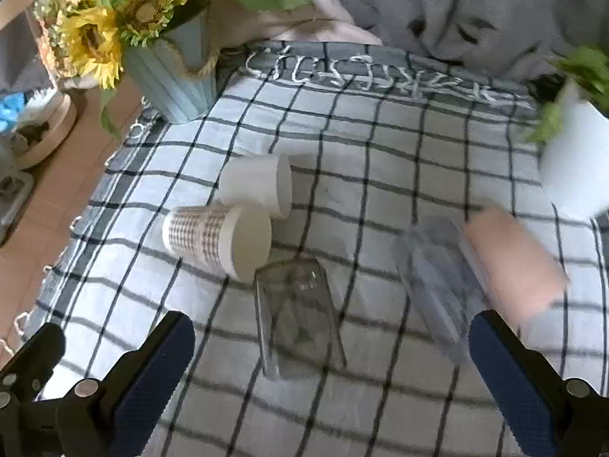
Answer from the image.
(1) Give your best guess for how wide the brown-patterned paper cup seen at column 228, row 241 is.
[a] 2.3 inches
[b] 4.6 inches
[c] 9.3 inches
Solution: [a]
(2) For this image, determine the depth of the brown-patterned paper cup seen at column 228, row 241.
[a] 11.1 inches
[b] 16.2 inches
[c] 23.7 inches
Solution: [a]
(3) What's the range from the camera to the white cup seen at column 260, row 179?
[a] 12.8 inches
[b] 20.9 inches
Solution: [a]
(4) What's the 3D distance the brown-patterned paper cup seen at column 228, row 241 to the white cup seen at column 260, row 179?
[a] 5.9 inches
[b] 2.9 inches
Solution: [b]
